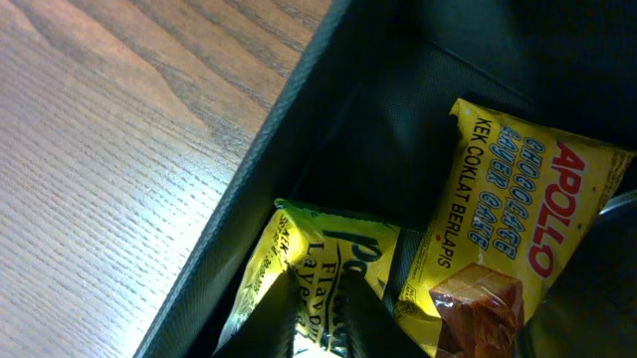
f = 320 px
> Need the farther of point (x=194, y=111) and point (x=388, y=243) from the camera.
point (x=194, y=111)
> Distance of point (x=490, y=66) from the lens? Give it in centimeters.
~11.1 centimeters
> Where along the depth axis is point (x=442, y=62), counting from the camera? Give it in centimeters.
~11.5 centimeters
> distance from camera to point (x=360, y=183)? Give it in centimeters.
~12.3 centimeters
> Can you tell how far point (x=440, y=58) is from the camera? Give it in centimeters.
~11.5 centimeters
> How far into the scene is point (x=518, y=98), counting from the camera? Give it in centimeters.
~11.2 centimeters
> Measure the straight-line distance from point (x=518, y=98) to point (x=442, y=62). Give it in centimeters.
~2.9 centimeters
